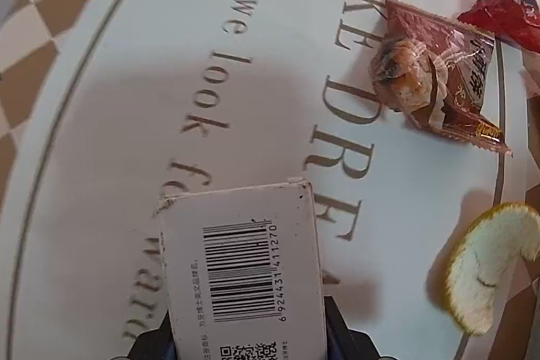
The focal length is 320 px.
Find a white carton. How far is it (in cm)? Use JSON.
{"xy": [245, 284], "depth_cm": 8.6}
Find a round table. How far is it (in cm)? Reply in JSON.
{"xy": [123, 83], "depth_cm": 12.3}
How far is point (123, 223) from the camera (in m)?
0.119
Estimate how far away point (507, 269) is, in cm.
11.8
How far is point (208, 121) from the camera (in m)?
0.121
